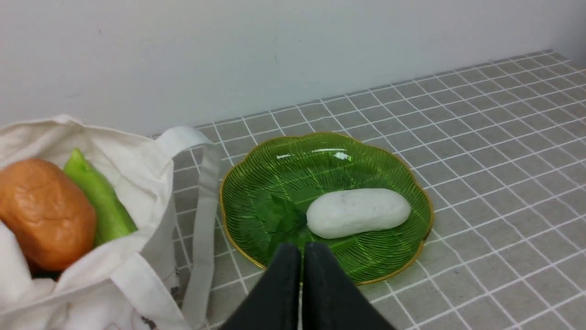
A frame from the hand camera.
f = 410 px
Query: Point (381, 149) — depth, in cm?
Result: 49.8 cm
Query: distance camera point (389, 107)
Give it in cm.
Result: 60.0 cm
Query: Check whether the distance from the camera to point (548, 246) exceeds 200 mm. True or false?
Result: true
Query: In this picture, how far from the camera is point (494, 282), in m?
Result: 0.391 m
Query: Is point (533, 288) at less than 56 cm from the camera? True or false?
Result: true
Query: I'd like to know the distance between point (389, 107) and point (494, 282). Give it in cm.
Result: 29.1 cm
